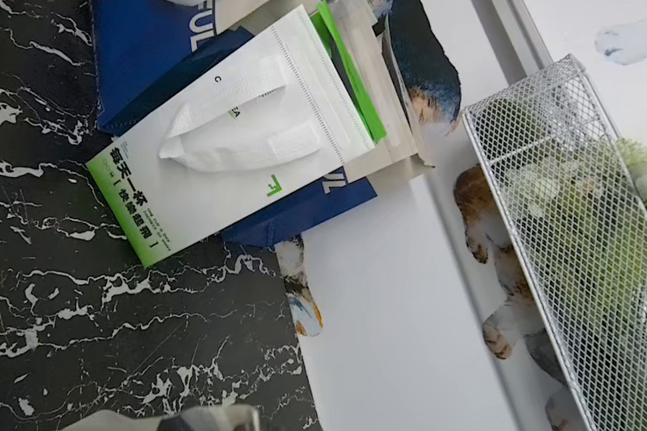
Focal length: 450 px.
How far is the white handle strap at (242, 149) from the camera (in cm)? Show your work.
Physical size: about 12.6 cm
Edges: (174, 159), (321, 139)
Apparent size = sqrt((321 - 174)^2 + (159 - 139)^2) = 148 px
Distance = focal length * physical size / apparent size = 450 * 12.6 / 148 = 38.3 cm
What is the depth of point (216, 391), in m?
0.495
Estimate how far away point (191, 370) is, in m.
0.478
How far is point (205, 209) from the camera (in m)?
0.414
